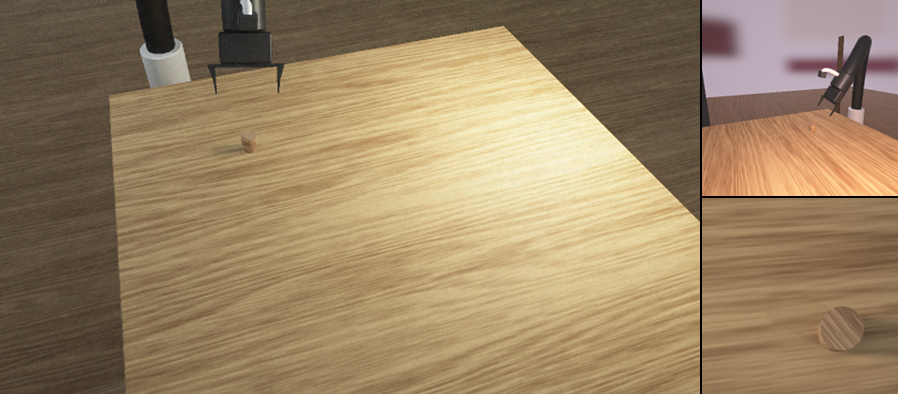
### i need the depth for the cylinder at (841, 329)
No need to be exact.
8 inches

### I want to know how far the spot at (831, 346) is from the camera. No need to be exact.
8 inches

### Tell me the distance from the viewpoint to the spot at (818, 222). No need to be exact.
9 inches

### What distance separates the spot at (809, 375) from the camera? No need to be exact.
8 inches

